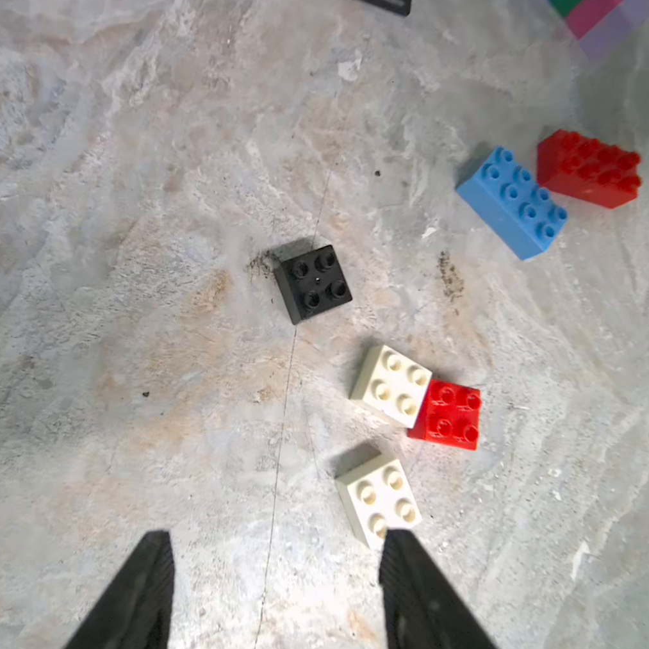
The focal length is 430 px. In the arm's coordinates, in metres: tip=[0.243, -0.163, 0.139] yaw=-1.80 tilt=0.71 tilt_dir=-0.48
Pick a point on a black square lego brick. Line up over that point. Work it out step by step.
Black square lego brick: pixel (310, 278)
Spot straight below the gripper: (221, 467)
Gap right in the picture ≈ 0.044 m
Gap up in the picture ≈ 0.092 m
Picture right, in the arm's axes = (cos(yaw), sin(yaw)) = (cos(-1.80), sin(-1.80)) = (-0.227, -0.974)
Picture up, in the arm's axes = (-sin(yaw), cos(yaw)) = (0.974, -0.227)
Move = gap right * picture right + gap up * picture up = 0.044 * (-0.227, -0.974) + 0.092 * (0.974, -0.227) = (0.080, -0.064) m
Goal = tip + move = (0.243, -0.163) + (0.080, -0.064) = (0.323, -0.227) m
Length of the move = sqrt(0.080^2 + (-0.064)^2) = 0.102 m
Already lined up (within 0.02 m)? 0.102 >= 0.02, so no
